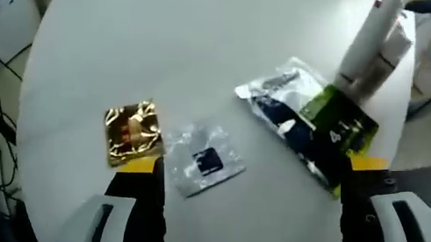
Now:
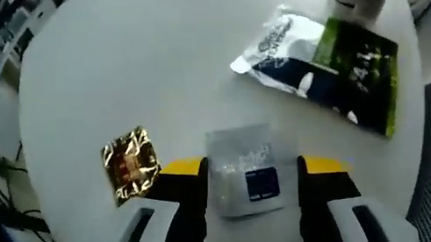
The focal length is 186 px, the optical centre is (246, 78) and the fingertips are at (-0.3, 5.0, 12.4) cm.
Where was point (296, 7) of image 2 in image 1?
[308, 64]
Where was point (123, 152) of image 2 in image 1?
[128, 117]
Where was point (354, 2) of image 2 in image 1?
[354, 78]
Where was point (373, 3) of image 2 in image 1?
[370, 84]
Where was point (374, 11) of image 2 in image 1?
[369, 92]
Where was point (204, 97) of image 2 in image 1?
[206, 103]
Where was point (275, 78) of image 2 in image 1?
[265, 113]
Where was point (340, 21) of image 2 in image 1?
[337, 90]
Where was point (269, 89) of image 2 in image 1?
[258, 120]
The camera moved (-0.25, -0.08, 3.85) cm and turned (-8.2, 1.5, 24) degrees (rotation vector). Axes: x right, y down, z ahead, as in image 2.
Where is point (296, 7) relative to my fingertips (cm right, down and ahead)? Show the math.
In image 1: (308, 64)
Lens distortion: small
Without the rotation = (308, 64) rotated by (8.2, -1.5, -24) degrees = (288, 14)
Parallax in x = 288 - 296 = -8 px, too small to triangulate
Depth ≈ 21.6 cm
Right of the camera ≈ 6.3 cm
Down from the camera ≈ -8.9 cm
From the fingertips = (right, down, depth) - fingertips = (6.3, -8.9, 21.6) - (-0.3, 5.0, 12.4) = (6.6, -13.9, 9.2) cm
Would closing now pinch that exact spot? no
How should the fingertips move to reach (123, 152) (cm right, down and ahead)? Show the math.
In image 1: (128, 117)
Lens distortion: too large to triangulate
Depth ≈ 13.1 cm
Right of the camera ≈ -11.0 cm
Down from the camera ≈ 6.7 cm
From the fingertips = (right, down, depth) - fingertips = (-11.0, 6.7, 13.1) - (-0.3, 5.0, 12.4) = (-10.7, 1.7, 0.7) cm
Would closing now pinch that exact spot? no
